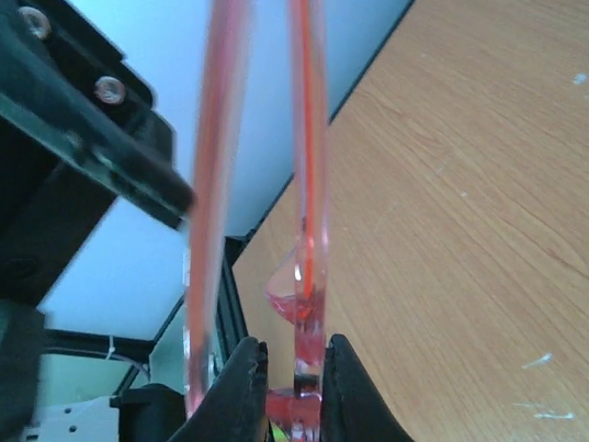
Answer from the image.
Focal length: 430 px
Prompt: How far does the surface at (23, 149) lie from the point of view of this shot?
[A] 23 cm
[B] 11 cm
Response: B

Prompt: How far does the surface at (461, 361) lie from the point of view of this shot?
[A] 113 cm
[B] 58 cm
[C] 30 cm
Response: C

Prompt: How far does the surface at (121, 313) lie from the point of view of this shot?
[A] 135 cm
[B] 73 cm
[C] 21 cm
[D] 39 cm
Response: B

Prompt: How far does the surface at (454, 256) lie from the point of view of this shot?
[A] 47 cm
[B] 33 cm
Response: B

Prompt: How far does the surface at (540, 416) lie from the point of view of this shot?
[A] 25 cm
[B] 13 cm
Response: A

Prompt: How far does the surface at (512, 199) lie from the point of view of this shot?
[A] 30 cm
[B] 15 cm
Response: A

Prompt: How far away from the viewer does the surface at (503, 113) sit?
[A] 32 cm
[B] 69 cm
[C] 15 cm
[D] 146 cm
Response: A

